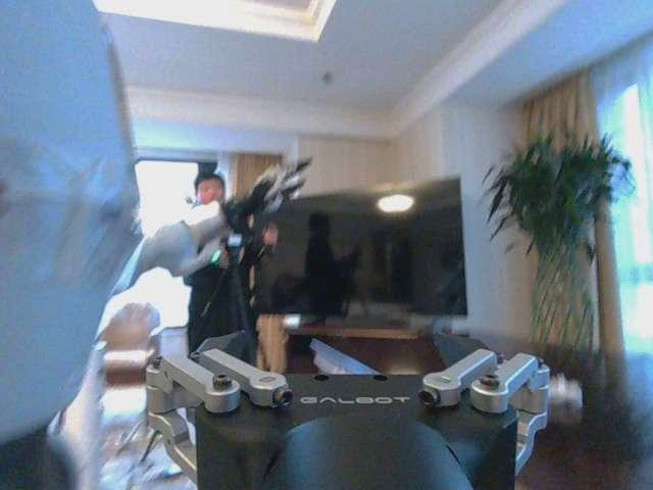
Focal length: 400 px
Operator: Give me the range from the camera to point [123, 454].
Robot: About 219 centimetres
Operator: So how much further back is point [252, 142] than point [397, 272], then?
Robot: About 77 centimetres
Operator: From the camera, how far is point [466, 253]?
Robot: About 280 centimetres
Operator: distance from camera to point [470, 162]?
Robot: About 285 centimetres
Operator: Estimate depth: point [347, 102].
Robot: About 329 centimetres
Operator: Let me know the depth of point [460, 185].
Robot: About 257 centimetres
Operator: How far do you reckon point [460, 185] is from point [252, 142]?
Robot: About 180 centimetres
